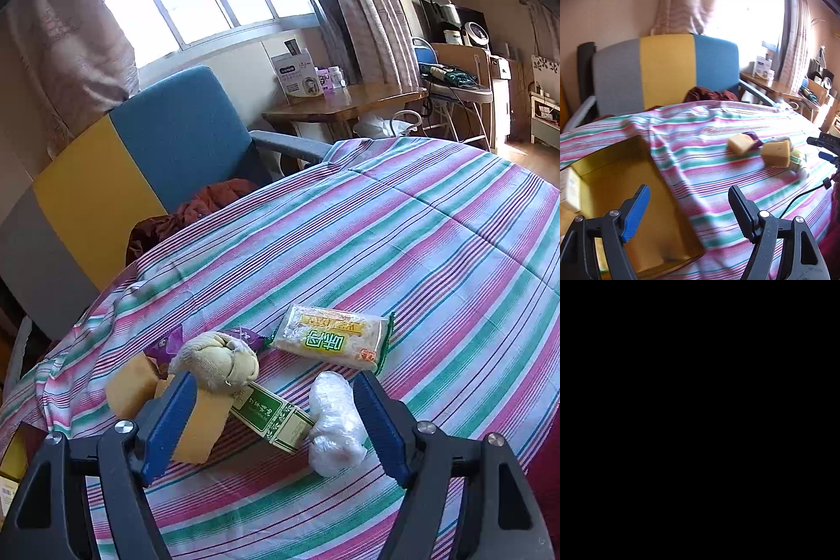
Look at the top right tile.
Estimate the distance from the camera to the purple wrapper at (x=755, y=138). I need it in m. 0.363 m.
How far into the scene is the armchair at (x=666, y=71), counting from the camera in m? 0.799 m.
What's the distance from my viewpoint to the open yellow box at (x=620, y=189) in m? 0.230 m.
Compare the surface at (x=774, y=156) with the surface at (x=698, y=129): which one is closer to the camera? The surface at (x=774, y=156).
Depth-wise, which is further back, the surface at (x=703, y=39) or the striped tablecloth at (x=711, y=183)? The surface at (x=703, y=39).
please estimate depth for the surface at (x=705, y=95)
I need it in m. 0.677 m.
